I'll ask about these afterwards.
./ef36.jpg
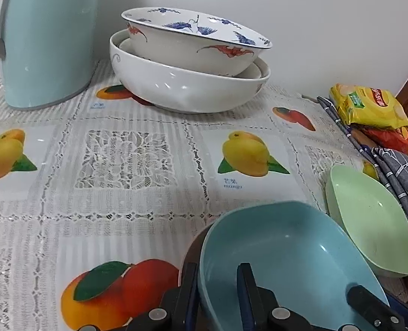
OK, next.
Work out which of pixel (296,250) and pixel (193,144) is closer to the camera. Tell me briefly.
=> Pixel (296,250).
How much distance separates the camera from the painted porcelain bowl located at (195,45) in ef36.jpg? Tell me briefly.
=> Around 19.1 centimeters.
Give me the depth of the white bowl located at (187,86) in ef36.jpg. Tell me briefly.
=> About 20.3 centimeters from the camera.
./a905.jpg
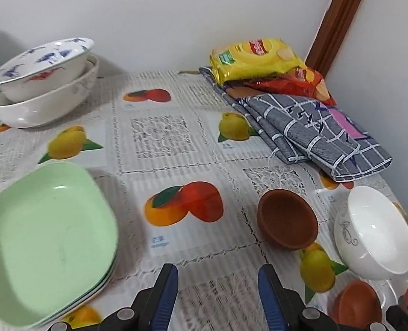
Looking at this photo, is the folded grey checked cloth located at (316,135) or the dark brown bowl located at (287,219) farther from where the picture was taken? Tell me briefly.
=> the folded grey checked cloth
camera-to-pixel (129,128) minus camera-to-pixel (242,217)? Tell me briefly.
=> About 6.9 centimeters further away.
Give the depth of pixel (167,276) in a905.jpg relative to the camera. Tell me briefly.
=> I'd say 9.8 centimeters.
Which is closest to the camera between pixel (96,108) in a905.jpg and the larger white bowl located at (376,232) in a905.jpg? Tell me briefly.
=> That's the larger white bowl located at (376,232) in a905.jpg.
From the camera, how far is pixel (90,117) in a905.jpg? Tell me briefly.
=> Looks like 31.8 centimeters.
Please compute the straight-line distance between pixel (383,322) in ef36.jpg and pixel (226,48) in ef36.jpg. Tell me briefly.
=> I'd say 25.2 centimeters.
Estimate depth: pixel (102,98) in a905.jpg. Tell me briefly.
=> Roughly 36.8 centimeters.
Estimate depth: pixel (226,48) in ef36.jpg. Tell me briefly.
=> 19.7 centimeters from the camera.
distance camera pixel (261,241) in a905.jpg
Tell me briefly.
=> Approximately 22.8 centimeters.
